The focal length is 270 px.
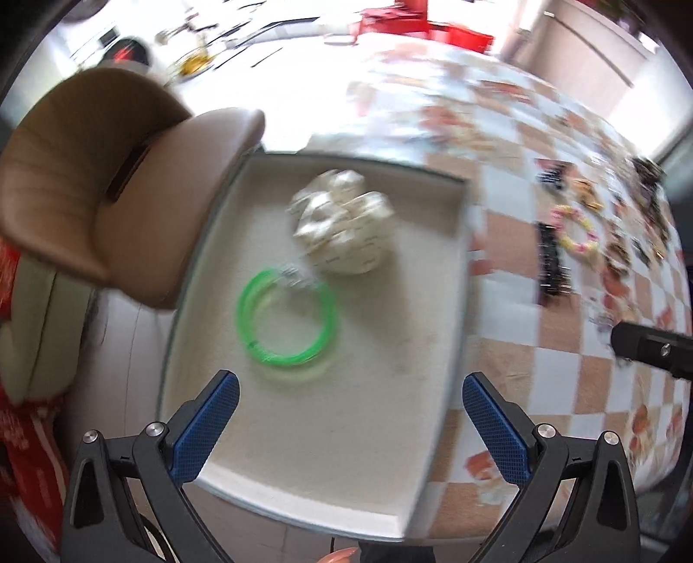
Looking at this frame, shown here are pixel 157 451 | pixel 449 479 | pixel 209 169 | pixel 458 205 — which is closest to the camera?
pixel 157 451

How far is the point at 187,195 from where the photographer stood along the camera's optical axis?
0.396 metres

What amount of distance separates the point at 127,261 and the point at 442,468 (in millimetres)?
577

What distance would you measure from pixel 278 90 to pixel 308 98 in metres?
0.209

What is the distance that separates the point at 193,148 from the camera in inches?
16.84

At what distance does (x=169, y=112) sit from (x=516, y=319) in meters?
0.785

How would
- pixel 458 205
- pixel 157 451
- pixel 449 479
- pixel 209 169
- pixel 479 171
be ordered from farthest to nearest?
pixel 209 169 → pixel 479 171 → pixel 458 205 → pixel 449 479 → pixel 157 451

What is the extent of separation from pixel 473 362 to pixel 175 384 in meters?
0.246

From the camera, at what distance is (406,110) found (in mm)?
271

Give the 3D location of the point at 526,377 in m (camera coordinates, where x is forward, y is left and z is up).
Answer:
(0.193, -0.159, -0.073)

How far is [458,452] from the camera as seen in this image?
181 mm

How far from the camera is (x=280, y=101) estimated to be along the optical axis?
3.395 ft

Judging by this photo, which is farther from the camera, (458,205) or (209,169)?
(209,169)

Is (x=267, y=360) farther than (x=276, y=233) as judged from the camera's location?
No

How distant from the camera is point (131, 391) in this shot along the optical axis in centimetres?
73.5

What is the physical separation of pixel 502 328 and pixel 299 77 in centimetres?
156.3

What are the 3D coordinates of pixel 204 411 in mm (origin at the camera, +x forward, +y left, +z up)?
(75, 49, -40)

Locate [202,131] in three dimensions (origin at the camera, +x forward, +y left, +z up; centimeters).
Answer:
(44.0, 32.5, 36.3)

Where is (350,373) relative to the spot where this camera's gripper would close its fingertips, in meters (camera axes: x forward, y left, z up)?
(0.066, -0.001, -0.024)

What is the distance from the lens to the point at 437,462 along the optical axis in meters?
0.180

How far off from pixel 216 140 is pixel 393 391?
551 millimetres

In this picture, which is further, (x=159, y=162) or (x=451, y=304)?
(x=159, y=162)

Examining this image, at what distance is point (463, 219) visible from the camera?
21.9 cm

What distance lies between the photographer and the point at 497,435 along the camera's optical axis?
72 millimetres

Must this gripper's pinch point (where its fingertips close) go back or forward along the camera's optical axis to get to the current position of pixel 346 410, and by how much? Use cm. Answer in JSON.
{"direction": "forward", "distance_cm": 5.9}

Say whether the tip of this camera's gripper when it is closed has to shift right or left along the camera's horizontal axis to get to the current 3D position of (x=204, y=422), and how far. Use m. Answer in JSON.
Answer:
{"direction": "left", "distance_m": 0.049}

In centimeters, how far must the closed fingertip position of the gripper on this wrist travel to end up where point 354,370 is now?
7.0
